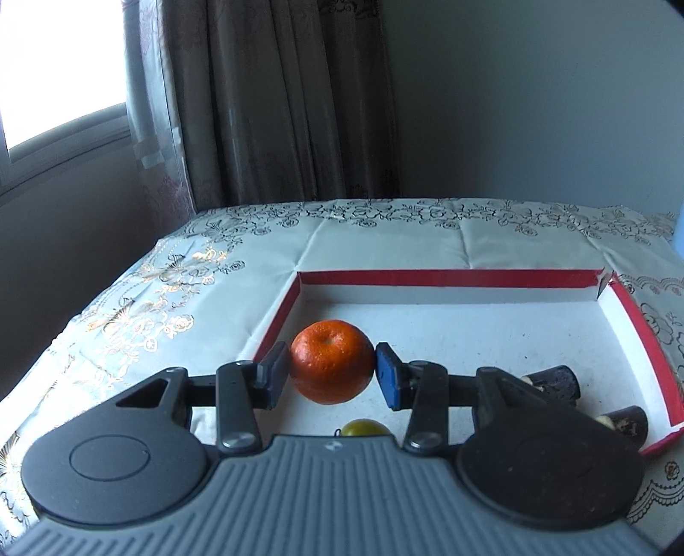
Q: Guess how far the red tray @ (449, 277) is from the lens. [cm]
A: 27.3 cm.
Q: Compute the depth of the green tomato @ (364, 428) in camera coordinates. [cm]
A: 15.6 cm.
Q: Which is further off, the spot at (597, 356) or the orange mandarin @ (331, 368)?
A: The spot at (597, 356).
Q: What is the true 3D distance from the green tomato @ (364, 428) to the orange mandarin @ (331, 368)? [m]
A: 0.058 m.
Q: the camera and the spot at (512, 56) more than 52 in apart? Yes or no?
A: No.
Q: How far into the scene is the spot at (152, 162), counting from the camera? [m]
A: 0.601 m.
